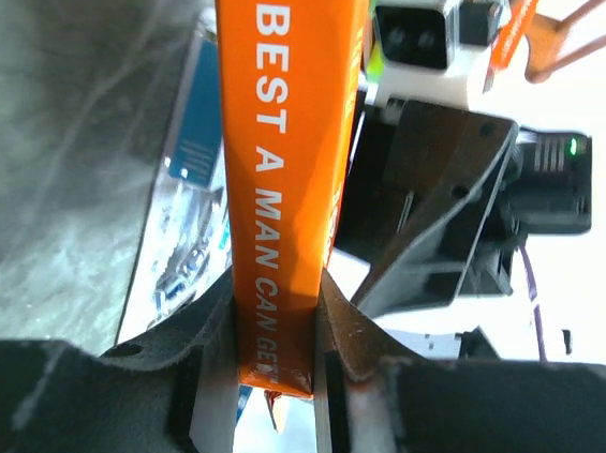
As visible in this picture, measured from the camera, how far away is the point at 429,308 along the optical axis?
0.21 m

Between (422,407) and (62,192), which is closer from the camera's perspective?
(422,407)

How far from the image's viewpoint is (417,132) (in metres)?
0.23

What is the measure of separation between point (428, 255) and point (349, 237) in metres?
0.06

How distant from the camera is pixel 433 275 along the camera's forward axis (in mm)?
215

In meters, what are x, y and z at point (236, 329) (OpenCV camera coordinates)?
(-0.018, 0.028, 0.113)

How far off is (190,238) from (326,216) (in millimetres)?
191

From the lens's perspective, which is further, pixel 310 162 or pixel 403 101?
pixel 403 101

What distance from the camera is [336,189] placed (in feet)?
0.32

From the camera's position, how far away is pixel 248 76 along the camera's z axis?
0.254 feet

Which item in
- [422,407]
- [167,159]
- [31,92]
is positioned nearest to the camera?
[422,407]

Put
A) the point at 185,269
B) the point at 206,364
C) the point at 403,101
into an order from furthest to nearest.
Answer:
the point at 185,269, the point at 403,101, the point at 206,364

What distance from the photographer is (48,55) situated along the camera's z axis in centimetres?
11.2

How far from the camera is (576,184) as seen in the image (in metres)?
0.24

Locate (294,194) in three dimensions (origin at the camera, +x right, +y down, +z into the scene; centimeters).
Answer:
(-0.2, -0.7, 9.1)

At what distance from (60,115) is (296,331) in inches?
3.78

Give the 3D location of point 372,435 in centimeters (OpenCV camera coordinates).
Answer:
(0.7, 2.2, 4.4)

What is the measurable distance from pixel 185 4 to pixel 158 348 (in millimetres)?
143

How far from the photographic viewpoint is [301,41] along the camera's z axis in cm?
7.3

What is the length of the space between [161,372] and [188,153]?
163mm

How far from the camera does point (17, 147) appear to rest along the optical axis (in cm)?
11.5
